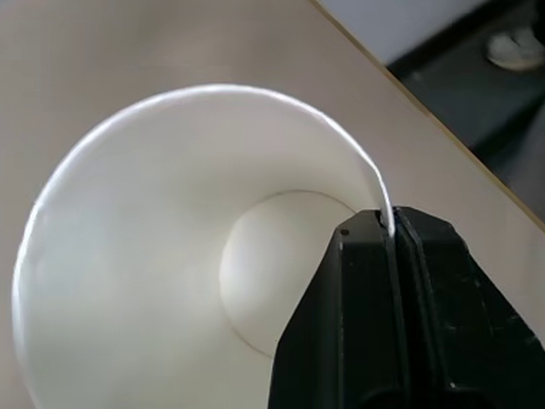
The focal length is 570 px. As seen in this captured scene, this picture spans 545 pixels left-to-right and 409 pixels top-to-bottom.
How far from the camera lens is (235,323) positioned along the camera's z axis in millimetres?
158

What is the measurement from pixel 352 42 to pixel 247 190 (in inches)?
10.63

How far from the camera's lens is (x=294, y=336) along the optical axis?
6.8 centimetres

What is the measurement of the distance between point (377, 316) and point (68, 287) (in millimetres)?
71

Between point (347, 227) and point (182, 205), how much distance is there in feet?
0.21

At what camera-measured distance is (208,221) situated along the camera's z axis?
15.2 centimetres

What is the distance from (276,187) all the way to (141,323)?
47 mm

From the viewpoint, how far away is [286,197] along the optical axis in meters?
0.15

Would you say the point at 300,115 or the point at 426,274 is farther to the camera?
the point at 300,115

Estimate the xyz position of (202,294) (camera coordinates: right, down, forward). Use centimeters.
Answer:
(-1.8, 2.4, 15.6)

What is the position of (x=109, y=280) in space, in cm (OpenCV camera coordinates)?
(-3.5, 1.6, 12.7)

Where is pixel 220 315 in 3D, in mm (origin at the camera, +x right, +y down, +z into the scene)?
(-14, 30, 158)

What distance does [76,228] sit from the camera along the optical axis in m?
0.12

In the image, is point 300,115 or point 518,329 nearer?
point 518,329

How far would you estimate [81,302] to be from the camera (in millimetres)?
118

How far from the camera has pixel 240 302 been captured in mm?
158

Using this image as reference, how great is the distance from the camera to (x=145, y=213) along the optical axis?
13.3cm

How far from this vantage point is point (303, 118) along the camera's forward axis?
99mm
